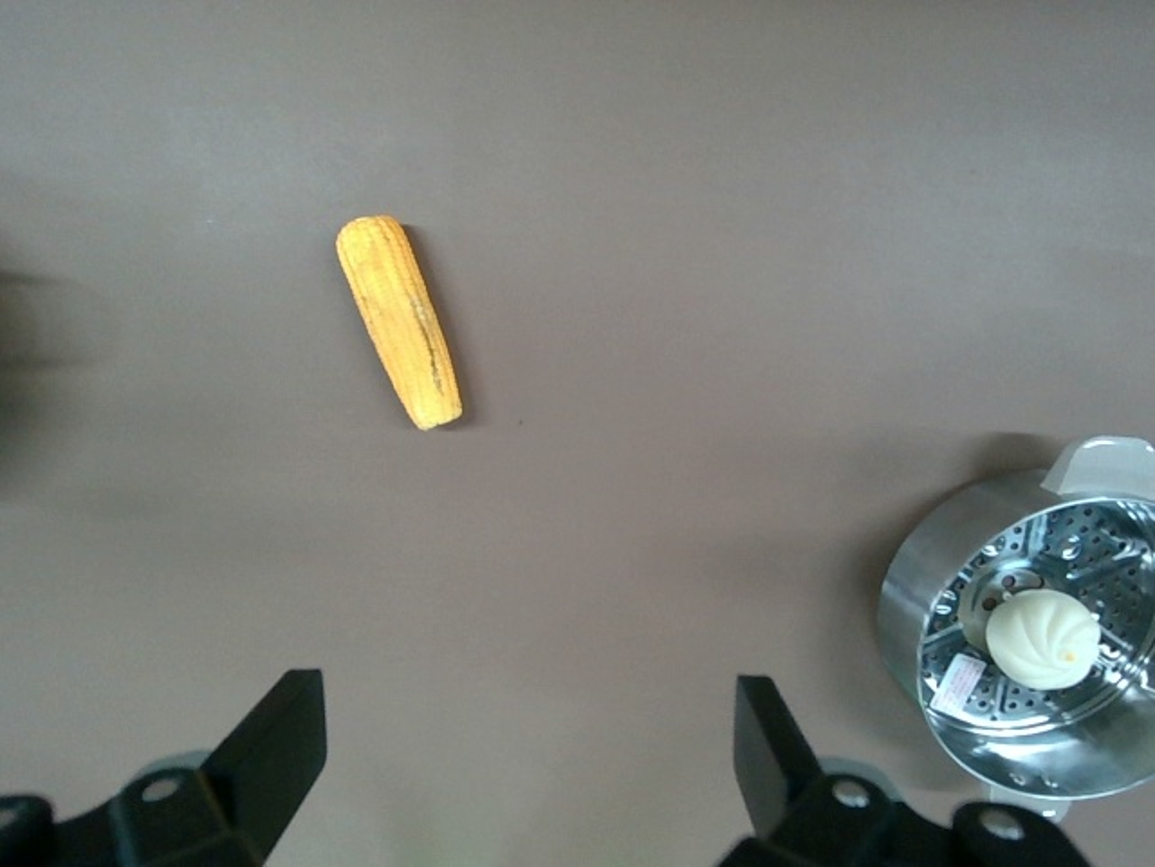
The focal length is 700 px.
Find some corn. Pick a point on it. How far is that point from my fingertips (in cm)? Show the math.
Where the fingertips would meet: at (536, 690), depth: about 16.4 cm
Corn: at (374, 251), depth: about 47.4 cm
Ahead = object depth - fingertip depth = 47.4 - 16.4 = 31.0 cm
Right of the fingertips: about -13.0 cm
Down from the fingertips: about -18.5 cm
Distance = sqrt(ahead^2 + right^2 + down^2) = sqrt(31.0^2 + (-13.0)^2 + (-18.5)^2) = 38.4 cm
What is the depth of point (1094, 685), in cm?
55.5
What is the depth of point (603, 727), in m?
0.602
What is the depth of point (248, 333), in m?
0.532
